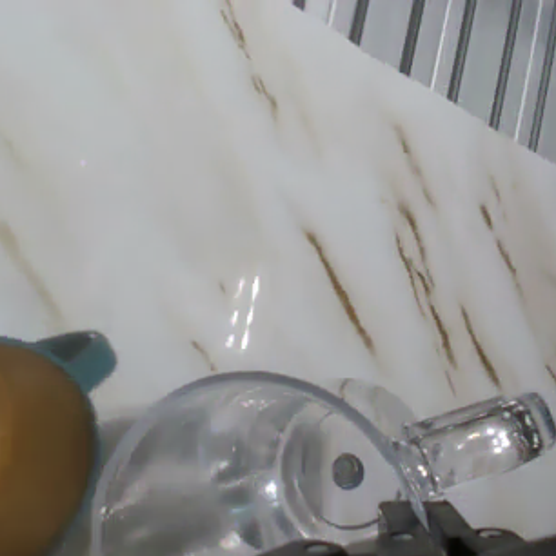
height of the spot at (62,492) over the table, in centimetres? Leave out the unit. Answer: 8.9
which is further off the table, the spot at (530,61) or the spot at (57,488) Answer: spot at (57,488)
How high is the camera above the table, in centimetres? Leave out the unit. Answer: 36.4
